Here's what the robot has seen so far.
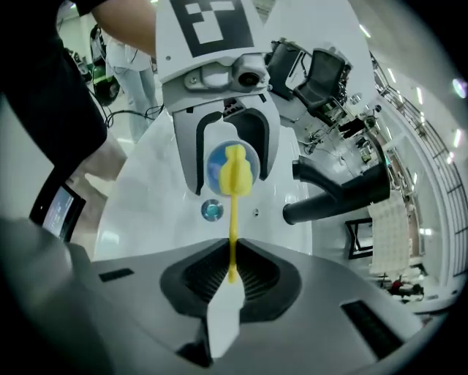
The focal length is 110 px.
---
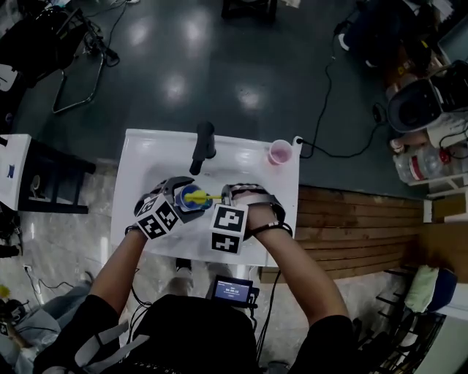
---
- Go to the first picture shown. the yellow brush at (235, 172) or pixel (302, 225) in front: The yellow brush at (235, 172)
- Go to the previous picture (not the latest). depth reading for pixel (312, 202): 0.155 metres
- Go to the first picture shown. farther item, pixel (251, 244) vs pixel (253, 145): Pixel (253, 145)
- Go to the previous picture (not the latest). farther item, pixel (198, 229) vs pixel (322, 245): Pixel (322, 245)
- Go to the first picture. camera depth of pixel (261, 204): 0.218 metres
